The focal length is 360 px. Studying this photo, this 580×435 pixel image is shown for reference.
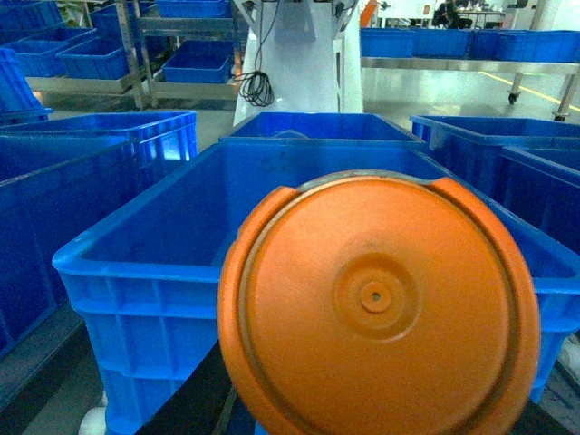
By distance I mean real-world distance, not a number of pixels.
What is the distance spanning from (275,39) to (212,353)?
1319 millimetres

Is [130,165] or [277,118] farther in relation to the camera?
[277,118]

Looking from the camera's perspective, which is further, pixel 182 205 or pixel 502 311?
pixel 182 205

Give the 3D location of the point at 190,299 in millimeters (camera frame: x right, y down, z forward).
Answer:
(-62, 43, 212)

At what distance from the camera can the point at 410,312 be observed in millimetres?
67

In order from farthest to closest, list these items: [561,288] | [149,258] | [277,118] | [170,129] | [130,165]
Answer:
[277,118], [170,129], [130,165], [149,258], [561,288]

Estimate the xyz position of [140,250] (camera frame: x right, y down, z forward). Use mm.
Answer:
(-130, 21, 303)

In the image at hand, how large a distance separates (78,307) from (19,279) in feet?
0.720

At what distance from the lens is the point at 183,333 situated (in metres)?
0.224

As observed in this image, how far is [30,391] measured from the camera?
0.318 meters

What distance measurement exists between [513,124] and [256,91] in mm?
799

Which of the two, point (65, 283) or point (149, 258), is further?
point (149, 258)

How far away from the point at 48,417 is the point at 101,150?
34.6 cm

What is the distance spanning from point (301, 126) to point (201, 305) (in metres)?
0.895

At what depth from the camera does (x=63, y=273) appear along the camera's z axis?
210 mm

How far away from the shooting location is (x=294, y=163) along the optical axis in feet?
1.995

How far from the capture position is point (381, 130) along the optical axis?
0.897 metres

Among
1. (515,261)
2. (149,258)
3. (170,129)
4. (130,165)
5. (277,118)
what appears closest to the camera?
(515,261)

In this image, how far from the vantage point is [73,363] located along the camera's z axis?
1.203 feet

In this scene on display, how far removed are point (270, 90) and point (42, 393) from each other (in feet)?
3.682

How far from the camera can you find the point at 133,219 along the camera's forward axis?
0.290 meters

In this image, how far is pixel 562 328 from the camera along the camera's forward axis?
0.705 ft

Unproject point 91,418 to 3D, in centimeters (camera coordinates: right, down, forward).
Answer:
(-17.4, 16.3, 30.7)
